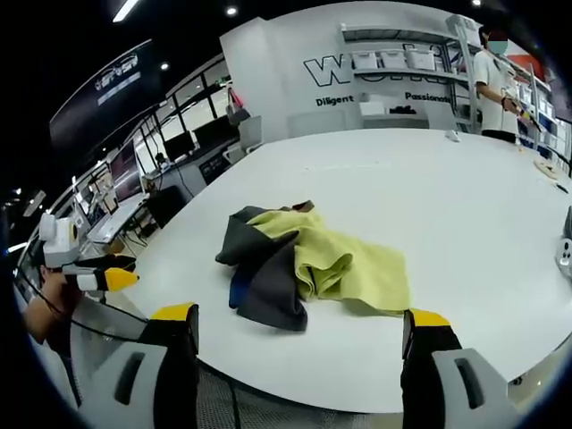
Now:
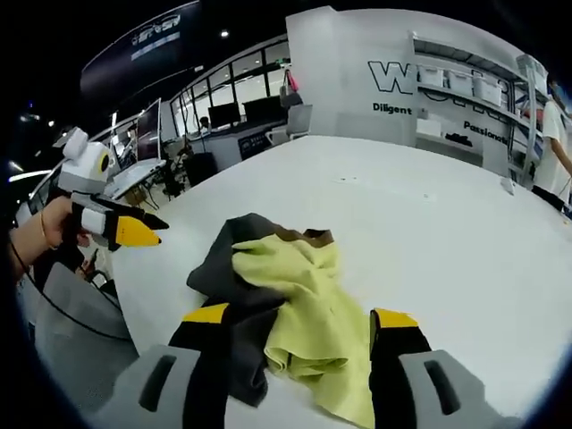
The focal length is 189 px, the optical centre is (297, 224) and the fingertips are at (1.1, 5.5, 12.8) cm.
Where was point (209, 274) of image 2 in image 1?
[235, 246]
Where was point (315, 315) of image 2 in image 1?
[320, 239]
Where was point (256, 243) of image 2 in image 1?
[263, 214]
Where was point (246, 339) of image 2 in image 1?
[279, 268]
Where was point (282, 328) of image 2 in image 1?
[302, 256]
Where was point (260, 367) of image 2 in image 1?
[296, 295]
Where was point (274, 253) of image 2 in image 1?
[279, 214]
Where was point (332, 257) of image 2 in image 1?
[316, 217]
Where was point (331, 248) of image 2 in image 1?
[313, 212]
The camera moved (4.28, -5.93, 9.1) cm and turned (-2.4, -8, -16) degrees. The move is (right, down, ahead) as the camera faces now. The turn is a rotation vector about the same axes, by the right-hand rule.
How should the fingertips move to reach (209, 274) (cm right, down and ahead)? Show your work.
In image 1: (235, 246)
Lens distortion: too large to triangulate
Depth ≈ 19.0 cm
Right of the camera ≈ -9.8 cm
Down from the camera ≈ 5.6 cm
From the fingertips = (right, down, depth) − fingertips = (-9.8, 5.6, 19.0) − (1.1, 5.5, 12.8) = (-10.9, 0.1, 6.2) cm
If I closed now, would that point be between the fingertips? no
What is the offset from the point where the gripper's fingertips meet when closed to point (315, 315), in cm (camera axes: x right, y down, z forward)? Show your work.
In image 1: (320, 239)
Lens distortion: too large to triangulate
Depth ≈ 15.3 cm
Right of the camera ≈ 1.7 cm
Down from the camera ≈ 8.1 cm
From the fingertips = (right, down, depth) − fingertips = (1.7, 8.1, 15.3) − (1.1, 5.5, 12.8) = (0.6, 2.6, 2.5) cm
If I closed now, would that point be between the fingertips? no
